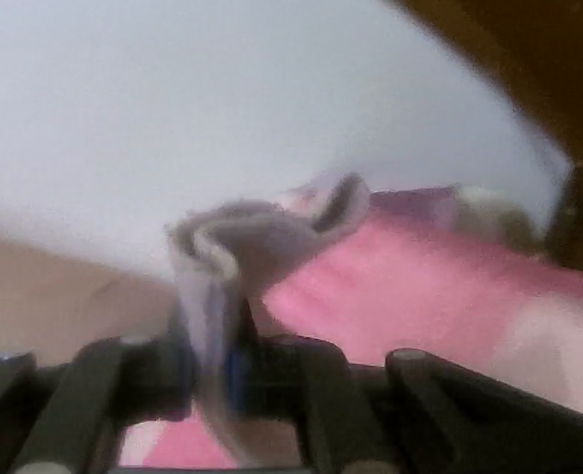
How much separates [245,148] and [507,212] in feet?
1.219

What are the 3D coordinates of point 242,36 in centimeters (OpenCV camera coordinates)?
(-4.6, -19.8, 52.9)

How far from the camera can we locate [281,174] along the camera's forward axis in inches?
22.59

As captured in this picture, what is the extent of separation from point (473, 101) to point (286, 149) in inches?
10.51

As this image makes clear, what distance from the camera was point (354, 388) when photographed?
82mm

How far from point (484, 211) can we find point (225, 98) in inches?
13.95

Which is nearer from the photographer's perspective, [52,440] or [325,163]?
[52,440]

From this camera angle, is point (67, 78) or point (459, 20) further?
point (459, 20)

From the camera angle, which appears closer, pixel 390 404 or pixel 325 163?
pixel 390 404

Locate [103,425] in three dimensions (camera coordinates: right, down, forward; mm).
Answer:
(-24, 25, 67)

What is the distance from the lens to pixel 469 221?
0.646 metres

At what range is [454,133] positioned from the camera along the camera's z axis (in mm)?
660

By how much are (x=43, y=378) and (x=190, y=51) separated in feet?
1.575

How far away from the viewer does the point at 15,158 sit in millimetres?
470

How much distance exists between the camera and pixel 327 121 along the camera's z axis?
584 millimetres

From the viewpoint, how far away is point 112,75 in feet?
1.605

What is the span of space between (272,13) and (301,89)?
0.276 ft

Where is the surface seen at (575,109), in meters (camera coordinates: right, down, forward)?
(0.436, -0.178, 0.751)

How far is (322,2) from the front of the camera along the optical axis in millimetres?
555

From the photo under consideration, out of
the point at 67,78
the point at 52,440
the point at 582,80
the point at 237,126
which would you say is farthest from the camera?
the point at 582,80

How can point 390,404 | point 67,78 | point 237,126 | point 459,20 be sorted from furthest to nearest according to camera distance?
point 459,20 → point 237,126 → point 67,78 → point 390,404

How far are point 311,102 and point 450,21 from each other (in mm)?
223

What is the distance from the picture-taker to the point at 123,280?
53.1cm
